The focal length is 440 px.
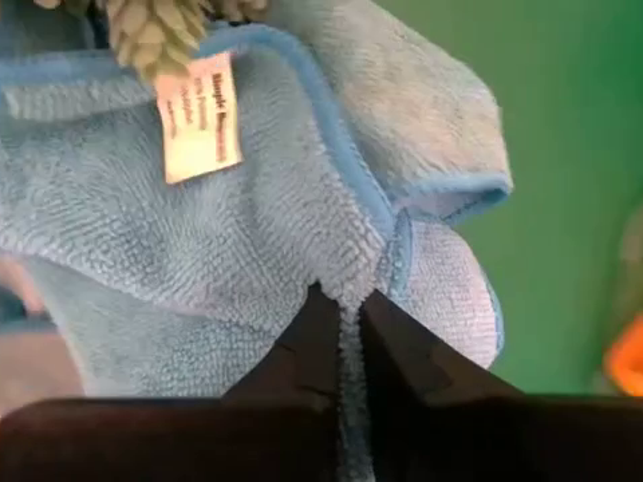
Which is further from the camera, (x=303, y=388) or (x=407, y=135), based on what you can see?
(x=407, y=135)

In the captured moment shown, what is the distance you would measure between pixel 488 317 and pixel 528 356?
14.5 centimetres

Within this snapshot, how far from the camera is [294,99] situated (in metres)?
0.113

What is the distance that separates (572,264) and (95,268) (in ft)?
0.733

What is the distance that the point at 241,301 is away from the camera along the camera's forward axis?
0.343 feet

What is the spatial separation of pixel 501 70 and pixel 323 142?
0.428 ft

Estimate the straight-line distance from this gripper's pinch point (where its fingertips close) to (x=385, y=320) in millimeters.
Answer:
26

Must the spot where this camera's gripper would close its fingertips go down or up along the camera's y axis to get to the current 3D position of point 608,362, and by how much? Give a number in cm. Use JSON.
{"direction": "down", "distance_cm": 5.0}

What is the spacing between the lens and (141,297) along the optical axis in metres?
0.108

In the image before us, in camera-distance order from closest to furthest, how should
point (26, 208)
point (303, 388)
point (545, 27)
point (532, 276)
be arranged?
point (303, 388), point (26, 208), point (545, 27), point (532, 276)

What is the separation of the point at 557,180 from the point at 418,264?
14.2 centimetres

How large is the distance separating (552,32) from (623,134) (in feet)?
0.204

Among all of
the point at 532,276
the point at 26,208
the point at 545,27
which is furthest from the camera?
the point at 532,276

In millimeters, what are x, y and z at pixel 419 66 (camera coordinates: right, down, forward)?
(28, -50, 125)

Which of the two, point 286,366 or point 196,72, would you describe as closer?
point 286,366

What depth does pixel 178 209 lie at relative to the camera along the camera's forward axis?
113 mm

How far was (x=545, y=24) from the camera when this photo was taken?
195mm

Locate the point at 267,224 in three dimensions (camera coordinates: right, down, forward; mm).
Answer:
(-14, -4, 109)

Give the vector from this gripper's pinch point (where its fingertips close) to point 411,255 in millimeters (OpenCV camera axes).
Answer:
(18, -15, 1)

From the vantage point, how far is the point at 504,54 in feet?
0.640

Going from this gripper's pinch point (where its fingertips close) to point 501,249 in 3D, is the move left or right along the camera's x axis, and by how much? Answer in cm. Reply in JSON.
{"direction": "right", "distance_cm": 8.4}

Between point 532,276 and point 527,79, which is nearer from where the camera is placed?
point 527,79

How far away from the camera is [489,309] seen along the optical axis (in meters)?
0.120

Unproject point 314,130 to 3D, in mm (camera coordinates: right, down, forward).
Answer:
(-2, -28, 109)

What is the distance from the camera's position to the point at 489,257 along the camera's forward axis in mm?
221

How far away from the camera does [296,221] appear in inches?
4.13
